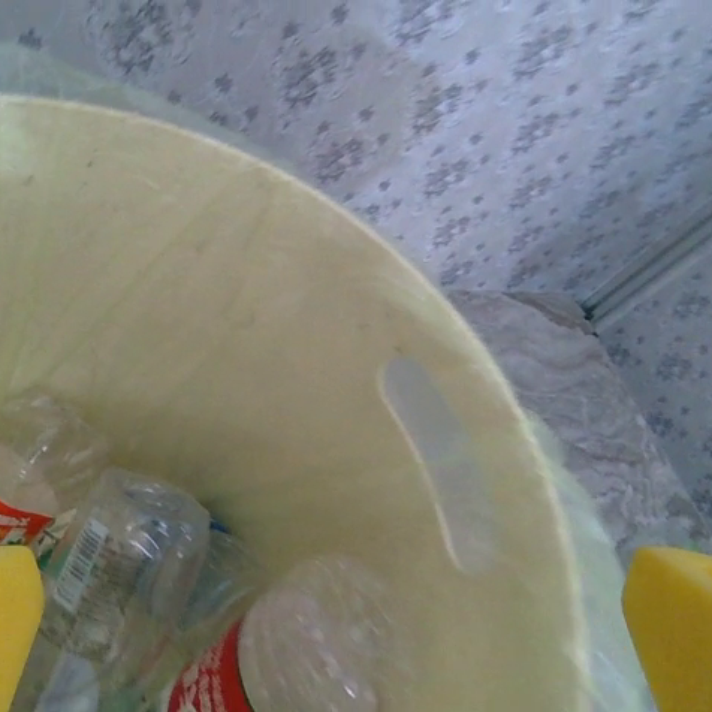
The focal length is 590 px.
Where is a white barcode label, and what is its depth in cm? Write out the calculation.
Position in the image: (78, 569)
Endpoints: (62, 605), (99, 522)
Span in the image = √((99 - 62)² + (605 - 522)²) = 91 px
True span ≈ 3.2 cm
Distance from the camera = focal length × true span / span in the image = 590 × 3.2 / 91 = 20.7 cm
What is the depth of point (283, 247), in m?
0.232
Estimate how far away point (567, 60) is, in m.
0.461
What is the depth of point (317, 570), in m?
0.219
